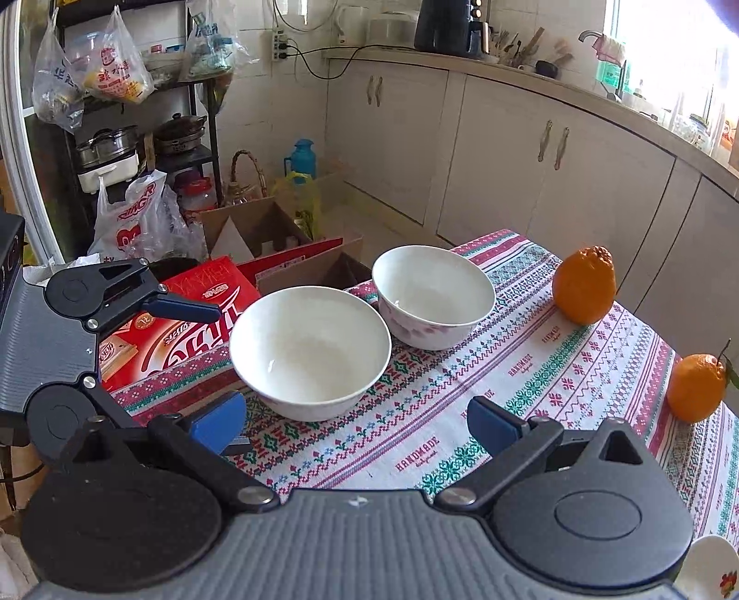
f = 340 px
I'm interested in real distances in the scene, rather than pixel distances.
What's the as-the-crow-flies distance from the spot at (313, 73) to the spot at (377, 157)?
56.9 cm
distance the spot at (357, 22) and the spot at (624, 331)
170.3 cm
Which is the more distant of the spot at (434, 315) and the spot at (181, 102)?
the spot at (181, 102)
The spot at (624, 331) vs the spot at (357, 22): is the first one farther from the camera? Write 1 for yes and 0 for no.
0
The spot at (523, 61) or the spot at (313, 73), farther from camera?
the spot at (313, 73)
